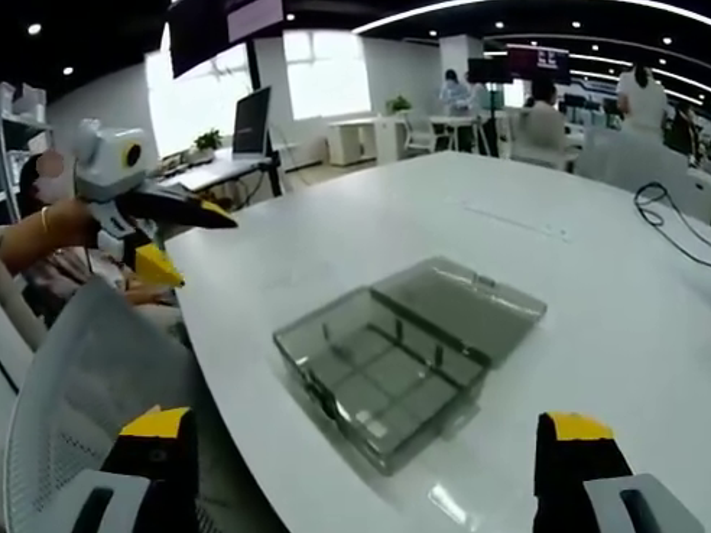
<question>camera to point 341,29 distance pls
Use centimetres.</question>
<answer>433.7</answer>
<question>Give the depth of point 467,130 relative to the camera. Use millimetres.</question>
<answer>3552</answer>
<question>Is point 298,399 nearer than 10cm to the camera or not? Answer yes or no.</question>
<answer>No</answer>
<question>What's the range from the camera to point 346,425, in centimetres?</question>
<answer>19.1</answer>
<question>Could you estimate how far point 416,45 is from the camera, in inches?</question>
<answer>198.5</answer>
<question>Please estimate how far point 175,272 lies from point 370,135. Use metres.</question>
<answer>4.799</answer>
